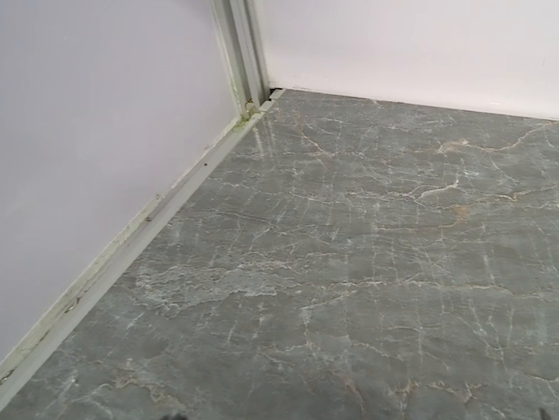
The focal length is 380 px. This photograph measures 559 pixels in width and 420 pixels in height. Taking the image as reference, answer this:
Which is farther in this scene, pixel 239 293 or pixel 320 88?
pixel 320 88

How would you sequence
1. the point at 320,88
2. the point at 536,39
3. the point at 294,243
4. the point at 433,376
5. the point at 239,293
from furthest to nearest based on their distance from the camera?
the point at 320,88 → the point at 536,39 → the point at 294,243 → the point at 239,293 → the point at 433,376

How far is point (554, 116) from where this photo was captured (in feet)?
1.120

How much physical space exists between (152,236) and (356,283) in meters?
0.162

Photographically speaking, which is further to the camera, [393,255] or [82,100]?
[82,100]

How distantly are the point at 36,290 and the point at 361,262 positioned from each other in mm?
225

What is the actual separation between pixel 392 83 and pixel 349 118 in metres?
0.075

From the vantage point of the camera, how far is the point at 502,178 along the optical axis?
288 millimetres

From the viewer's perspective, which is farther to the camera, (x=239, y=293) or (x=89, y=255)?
(x=89, y=255)

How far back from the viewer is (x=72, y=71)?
314 mm

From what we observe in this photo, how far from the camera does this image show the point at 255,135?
39.9 centimetres

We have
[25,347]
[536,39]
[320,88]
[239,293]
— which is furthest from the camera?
[320,88]

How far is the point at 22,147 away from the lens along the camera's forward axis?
0.291 meters

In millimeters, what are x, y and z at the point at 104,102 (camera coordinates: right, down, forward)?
(-130, -78, 338)

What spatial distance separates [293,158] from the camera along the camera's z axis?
0.360m

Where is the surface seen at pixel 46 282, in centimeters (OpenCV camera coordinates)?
(-15.7, 4.9, 31.1)

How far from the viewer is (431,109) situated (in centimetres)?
38.7

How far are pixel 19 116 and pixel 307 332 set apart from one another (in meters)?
0.223

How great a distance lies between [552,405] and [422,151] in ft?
0.736

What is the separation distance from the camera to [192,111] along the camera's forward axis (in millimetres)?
423

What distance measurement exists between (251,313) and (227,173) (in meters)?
0.148

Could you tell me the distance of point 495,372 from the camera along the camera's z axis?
0.182 metres

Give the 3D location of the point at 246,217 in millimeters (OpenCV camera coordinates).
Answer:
(-23, 6, 313)
